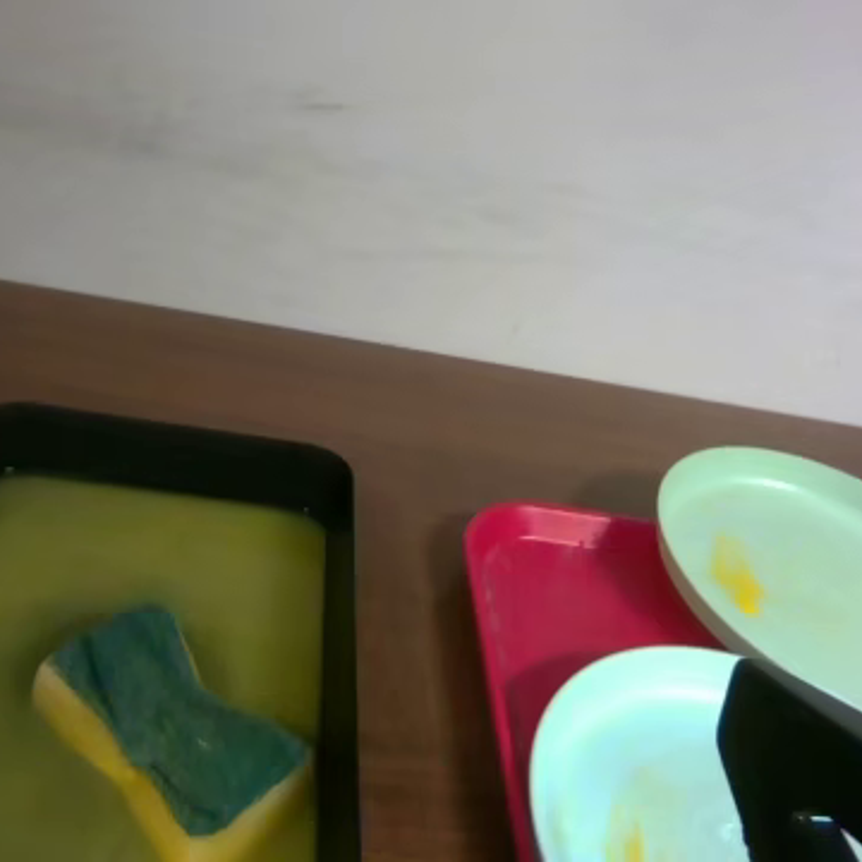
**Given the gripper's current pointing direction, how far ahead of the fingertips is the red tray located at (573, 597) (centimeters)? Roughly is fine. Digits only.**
24

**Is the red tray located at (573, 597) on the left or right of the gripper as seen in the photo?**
right

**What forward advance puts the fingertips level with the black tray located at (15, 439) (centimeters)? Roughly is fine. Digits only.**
27

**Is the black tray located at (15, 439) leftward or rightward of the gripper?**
left

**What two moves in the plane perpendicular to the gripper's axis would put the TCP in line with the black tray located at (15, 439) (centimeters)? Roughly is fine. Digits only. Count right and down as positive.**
(-16, 10)

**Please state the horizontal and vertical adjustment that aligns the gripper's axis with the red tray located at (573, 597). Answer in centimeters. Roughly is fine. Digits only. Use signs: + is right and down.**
(11, 17)

